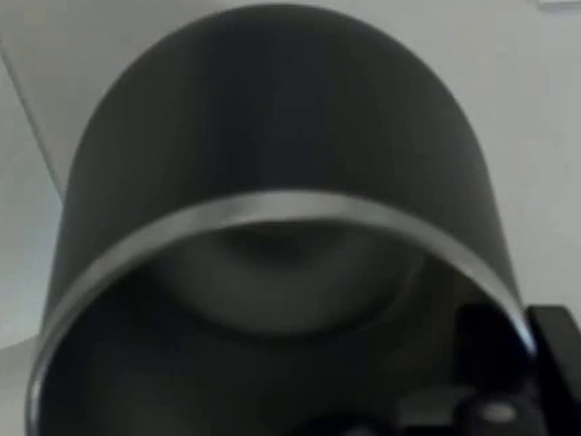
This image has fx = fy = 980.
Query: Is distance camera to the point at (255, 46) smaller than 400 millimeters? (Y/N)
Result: Y
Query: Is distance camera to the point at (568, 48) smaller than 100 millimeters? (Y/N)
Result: N
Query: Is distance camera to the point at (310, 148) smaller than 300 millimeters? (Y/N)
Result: Y
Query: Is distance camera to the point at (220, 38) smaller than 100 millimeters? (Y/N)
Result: N
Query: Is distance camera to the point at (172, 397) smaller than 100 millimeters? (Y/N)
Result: N
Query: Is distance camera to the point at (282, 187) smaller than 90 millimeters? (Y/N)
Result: N
